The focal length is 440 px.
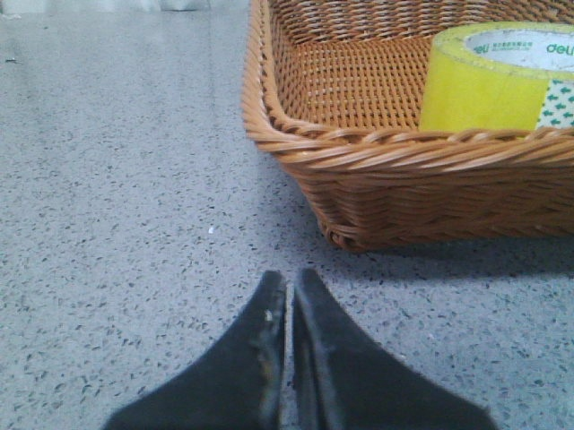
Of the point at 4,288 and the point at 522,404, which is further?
the point at 4,288

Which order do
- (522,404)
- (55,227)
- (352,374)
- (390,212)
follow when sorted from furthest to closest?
(55,227) → (390,212) → (522,404) → (352,374)

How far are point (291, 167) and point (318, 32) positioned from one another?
306 mm

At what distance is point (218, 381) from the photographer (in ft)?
0.204

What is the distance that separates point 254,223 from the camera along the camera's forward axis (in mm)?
216

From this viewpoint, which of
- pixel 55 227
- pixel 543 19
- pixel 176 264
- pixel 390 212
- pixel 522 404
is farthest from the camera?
pixel 543 19

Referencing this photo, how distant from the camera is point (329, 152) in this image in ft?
0.453

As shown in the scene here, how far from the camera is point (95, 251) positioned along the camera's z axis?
0.662 ft

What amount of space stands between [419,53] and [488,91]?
202 millimetres

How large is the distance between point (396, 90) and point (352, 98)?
3.6cm

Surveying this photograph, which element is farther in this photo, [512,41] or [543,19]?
[543,19]

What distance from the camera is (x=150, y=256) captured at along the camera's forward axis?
7.81 inches

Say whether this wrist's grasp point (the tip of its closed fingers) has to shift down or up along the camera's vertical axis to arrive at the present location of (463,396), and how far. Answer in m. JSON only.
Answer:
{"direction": "down", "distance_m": 0.030}

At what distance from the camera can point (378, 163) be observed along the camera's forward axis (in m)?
0.137

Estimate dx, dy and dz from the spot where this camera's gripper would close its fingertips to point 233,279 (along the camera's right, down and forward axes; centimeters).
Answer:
(-2.2, 0.2, 6.9)

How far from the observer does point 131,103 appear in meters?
0.342

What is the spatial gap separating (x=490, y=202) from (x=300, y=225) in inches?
3.32

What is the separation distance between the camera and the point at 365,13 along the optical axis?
0.411 meters

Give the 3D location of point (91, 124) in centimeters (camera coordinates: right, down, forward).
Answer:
(-13.8, -5.1, 31.3)

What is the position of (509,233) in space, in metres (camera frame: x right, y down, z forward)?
(0.097, 0.016, 0.195)

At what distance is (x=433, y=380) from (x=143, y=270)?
12.2 cm

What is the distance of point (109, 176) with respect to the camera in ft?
0.834

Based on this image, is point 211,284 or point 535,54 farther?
point 535,54

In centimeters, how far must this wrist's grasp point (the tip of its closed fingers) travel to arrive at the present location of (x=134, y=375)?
6.7

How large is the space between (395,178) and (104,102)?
0.901 ft

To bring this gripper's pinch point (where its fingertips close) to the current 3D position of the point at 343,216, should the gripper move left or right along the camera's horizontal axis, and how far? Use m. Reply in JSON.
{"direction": "right", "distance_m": 0.023}

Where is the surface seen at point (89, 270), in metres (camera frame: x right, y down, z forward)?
(-0.086, 0.032, 0.192)
